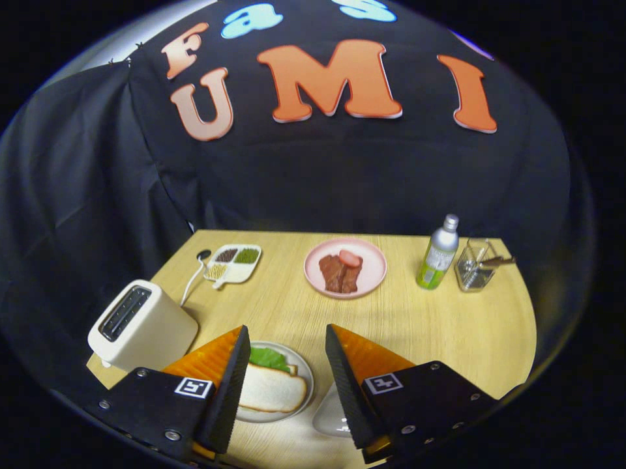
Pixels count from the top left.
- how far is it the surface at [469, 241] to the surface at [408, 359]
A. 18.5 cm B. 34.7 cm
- B. 34.7 cm
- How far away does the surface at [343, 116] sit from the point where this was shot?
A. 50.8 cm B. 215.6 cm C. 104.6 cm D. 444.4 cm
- A. 50.8 cm
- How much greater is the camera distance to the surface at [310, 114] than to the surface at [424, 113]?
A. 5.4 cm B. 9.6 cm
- B. 9.6 cm
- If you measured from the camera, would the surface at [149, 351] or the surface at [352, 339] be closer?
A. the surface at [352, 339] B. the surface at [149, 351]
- A. the surface at [352, 339]
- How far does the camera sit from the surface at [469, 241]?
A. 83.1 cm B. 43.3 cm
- B. 43.3 cm
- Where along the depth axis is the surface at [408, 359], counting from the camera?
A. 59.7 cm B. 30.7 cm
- B. 30.7 cm
